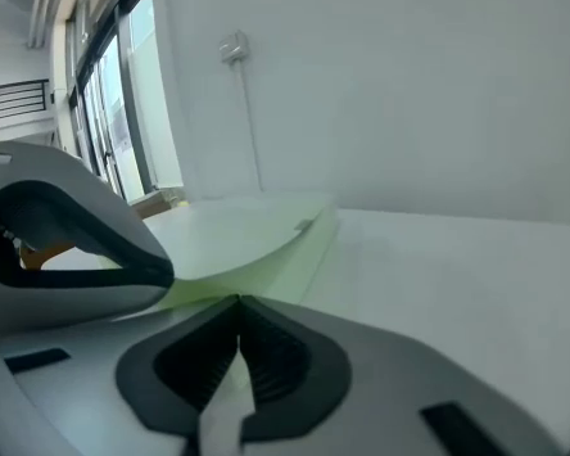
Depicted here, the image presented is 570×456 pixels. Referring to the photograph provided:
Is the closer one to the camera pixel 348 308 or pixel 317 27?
pixel 348 308

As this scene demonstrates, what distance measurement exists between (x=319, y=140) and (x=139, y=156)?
5.195 feet

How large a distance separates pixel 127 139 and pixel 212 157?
1.48m

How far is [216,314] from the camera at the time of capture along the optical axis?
8.9 centimetres

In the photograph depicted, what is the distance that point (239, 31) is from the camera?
382 mm

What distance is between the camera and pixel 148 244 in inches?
3.06

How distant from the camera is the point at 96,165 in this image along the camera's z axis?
1.83 m

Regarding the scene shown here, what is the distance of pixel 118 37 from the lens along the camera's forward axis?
773 millimetres

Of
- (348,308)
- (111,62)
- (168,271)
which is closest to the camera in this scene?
(168,271)

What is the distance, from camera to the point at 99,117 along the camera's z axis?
1359mm

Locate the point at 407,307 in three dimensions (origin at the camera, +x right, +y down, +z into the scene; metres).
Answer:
(0.131, 0.085, 0.192)

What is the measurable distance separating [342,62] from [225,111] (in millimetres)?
381

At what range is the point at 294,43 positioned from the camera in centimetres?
37.2

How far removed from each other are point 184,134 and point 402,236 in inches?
29.84

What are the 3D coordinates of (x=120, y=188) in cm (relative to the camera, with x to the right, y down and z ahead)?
(-189.3, -41.6, 169.0)

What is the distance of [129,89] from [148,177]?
82.3 cm

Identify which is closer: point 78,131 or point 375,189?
point 375,189

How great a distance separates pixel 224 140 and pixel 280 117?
0.729 feet

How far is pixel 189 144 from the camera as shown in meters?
0.64

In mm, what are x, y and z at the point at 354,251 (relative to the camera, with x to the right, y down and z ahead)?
(109, 37, 305)

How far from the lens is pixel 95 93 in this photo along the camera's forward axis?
1.24m

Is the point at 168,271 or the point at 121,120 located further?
the point at 121,120

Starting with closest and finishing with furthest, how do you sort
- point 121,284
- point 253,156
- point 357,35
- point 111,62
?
1. point 121,284
2. point 357,35
3. point 253,156
4. point 111,62
